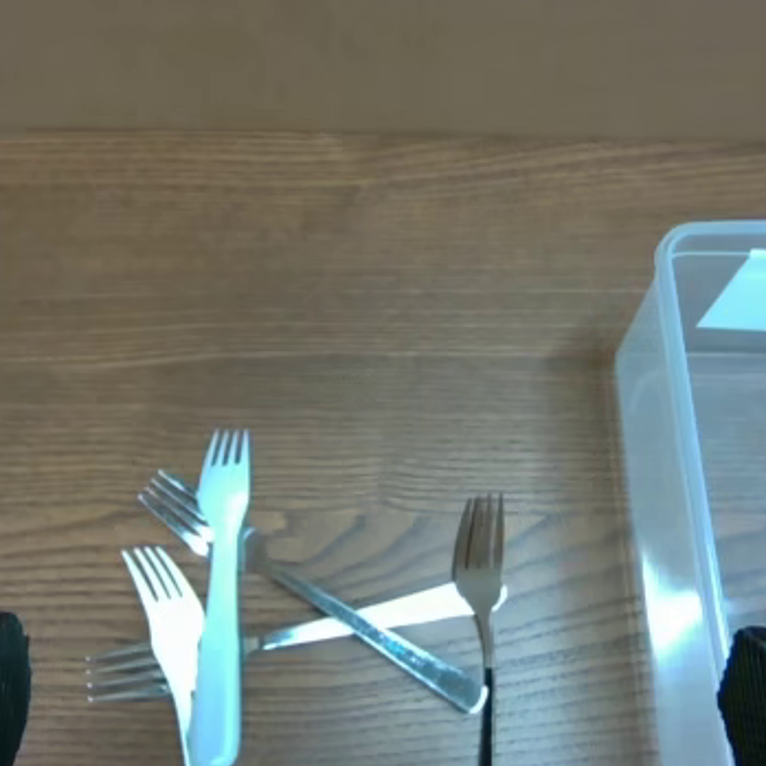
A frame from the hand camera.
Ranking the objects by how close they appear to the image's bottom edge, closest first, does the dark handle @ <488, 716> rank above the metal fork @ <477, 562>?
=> Yes.
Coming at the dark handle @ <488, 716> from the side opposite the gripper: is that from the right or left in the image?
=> Right.
